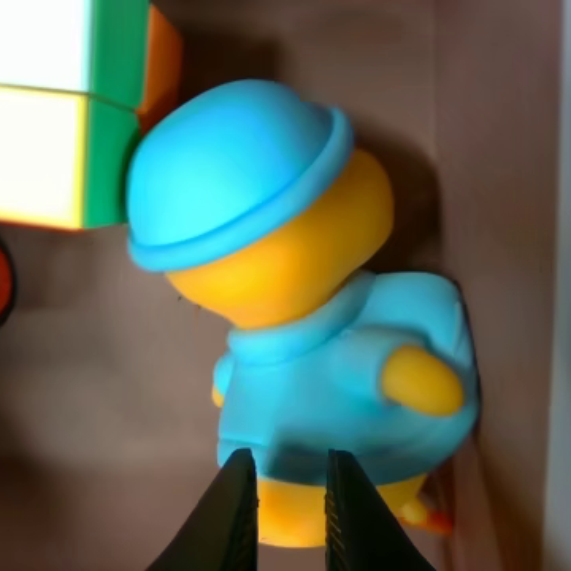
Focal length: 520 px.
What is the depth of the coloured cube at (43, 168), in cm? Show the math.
Real size ≈ 2.4 cm
Edges: (38, 224), (52, 93)
Size in pixels = √((52 - 38)² + (224 - 93)²) = 132 px
Distance = focal length · real size / size in pixels = 520 · 2.4 / 132 = 9.5 cm
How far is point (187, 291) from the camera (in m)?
0.100
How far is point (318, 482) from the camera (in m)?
0.101
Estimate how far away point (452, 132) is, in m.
0.120
